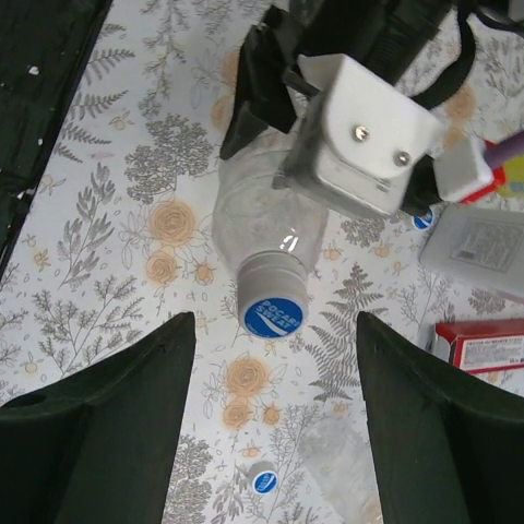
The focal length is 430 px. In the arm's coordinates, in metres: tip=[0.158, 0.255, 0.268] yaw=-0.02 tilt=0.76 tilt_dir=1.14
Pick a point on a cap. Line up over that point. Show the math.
Cap: at (272, 277)
Where the gripper would land: (255, 305)
Error right in the image ≈ 0.006 m
Error up in the image ≈ 0.011 m
Image right, in the arm's axes = (cos(yaw), sin(yaw)) = (cos(-0.02), sin(-0.02)) = (1.000, -0.020)
Image up, in the arm's axes = (-sin(yaw), cos(yaw)) = (0.020, 1.000)
Move = error right × image right + error up × image up = 0.006 × (1.000, -0.020) + 0.011 × (0.020, 1.000) = (0.006, 0.011) m
New position = tip + move = (0.158, 0.255) + (0.006, 0.011) = (0.164, 0.266) m
Length of the move = √(0.006² + 0.011²) = 0.013 m
Lined up before the move (within 0.02 m)? 0.013 < 0.02, so yes
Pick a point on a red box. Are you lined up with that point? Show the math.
Red box: at (478, 346)
Where the gripper would land: (255, 305)
Error right in the image ≈ 0.323 m
Error up in the image ≈ -0.132 m
Image right, in the arm's axes = (cos(yaw), sin(yaw)) = (cos(-0.02), sin(-0.02)) = (1.000, -0.020)
Image up, in the arm's axes = (-sin(yaw), cos(yaw)) = (0.020, 1.000)
Move = error right × image right + error up × image up = 0.323 × (1.000, -0.020) + (-0.132) × (0.020, 1.000) = (0.320, -0.138) m
New position = tip + move = (0.158, 0.255) + (0.320, -0.138) = (0.478, 0.117) m
Length of the move = √(0.320² + (-0.138)²) = 0.348 m
Lined up (within 0.02 m)? 0.348 ≥ 0.02, so no
